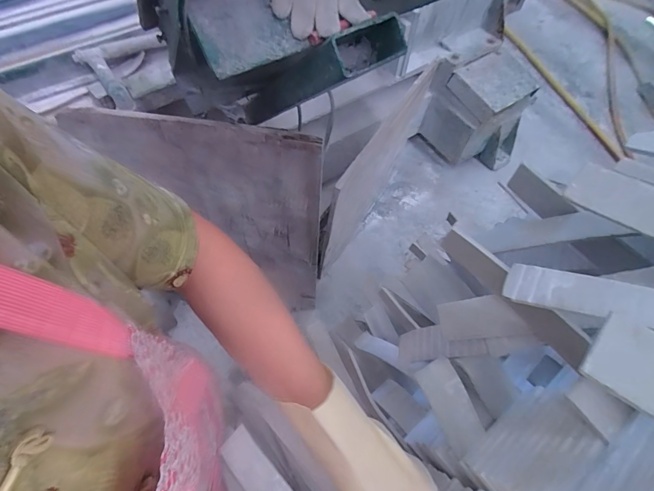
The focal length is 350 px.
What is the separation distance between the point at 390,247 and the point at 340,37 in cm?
104.2

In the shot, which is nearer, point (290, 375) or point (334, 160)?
point (290, 375)

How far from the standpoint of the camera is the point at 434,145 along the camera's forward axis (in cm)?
162.4

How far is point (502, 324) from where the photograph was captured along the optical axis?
310mm

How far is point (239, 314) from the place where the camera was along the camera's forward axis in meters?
0.282

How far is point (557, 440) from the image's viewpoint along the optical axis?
0.258m

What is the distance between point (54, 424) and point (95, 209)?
112 millimetres

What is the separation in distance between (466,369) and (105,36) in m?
0.902

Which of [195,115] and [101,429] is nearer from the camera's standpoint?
[101,429]

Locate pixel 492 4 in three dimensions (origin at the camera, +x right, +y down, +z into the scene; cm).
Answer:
(65.3, -95.1, 139.9)

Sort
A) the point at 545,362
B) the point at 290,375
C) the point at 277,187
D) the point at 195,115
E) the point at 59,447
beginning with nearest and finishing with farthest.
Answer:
the point at 59,447 → the point at 290,375 → the point at 545,362 → the point at 195,115 → the point at 277,187

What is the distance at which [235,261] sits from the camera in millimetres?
305

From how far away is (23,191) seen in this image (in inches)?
6.47

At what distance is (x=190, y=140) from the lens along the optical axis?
0.682 m

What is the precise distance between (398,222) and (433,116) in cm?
48.7

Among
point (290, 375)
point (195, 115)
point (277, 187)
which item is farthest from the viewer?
point (277, 187)

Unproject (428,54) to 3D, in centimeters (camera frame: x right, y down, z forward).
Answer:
(39.9, -75.3, 139.8)

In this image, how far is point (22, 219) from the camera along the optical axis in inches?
6.64

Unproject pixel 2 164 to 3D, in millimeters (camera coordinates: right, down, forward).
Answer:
(-145, -36, 158)

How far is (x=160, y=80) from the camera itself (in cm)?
77.2

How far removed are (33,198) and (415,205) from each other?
1486mm

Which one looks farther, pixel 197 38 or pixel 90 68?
pixel 90 68

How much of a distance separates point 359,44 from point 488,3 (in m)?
1.270
